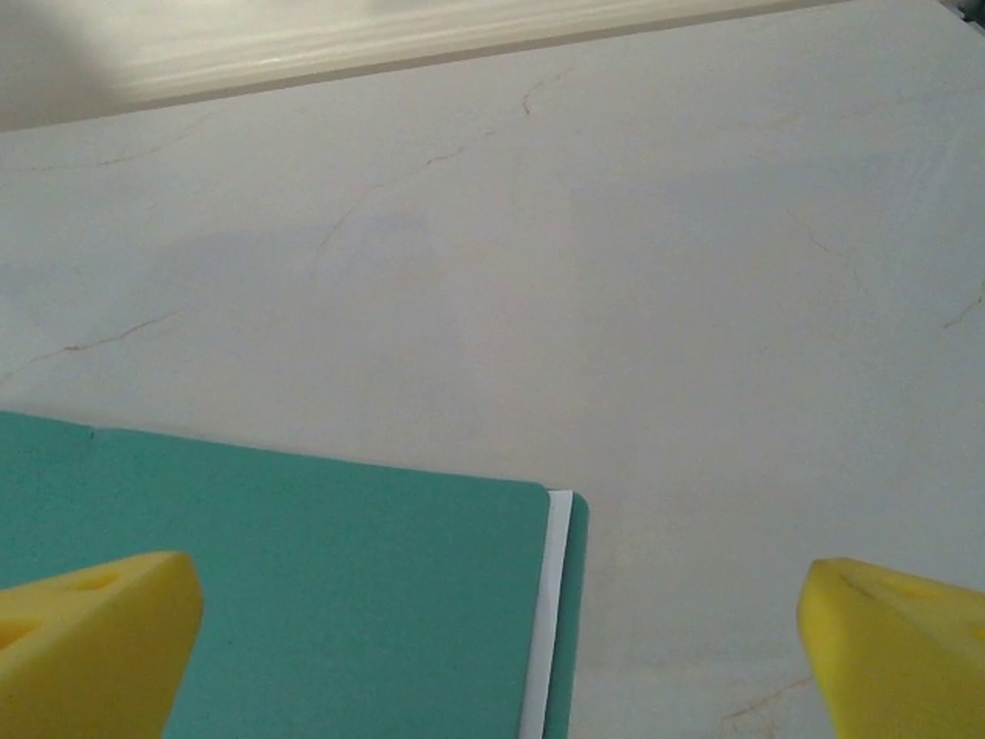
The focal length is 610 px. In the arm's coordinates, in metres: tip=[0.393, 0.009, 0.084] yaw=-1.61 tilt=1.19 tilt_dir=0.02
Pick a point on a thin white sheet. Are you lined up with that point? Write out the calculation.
Thin white sheet: pixel (547, 616)
Going straight down, the gripper lands at: (535, 698)
Gap right in the picture ≈ 0.003 m
Gap up in the picture ≈ 0.019 m
Picture right, in the arm's axes = (cos(yaw), sin(yaw)) = (cos(-1.61), sin(-1.61)) = (-0.039, -0.999)
Picture up, in the arm's axes = (-sin(yaw), cos(yaw)) = (0.999, -0.039)
Move = gap right * picture right + gap up * picture up = 0.003 * (-0.039, -0.999) + 0.019 * (0.999, -0.039) = (0.019, -0.004) m
Target = tip + move = (0.393, 0.009) + (0.019, -0.004) = (0.412, 0.005) m
Length of the move = sqrt(0.019^2 + (-0.004)^2) = 0.019 m
Lined up (within 0.02 m)? 0.019 < 0.02, so yes
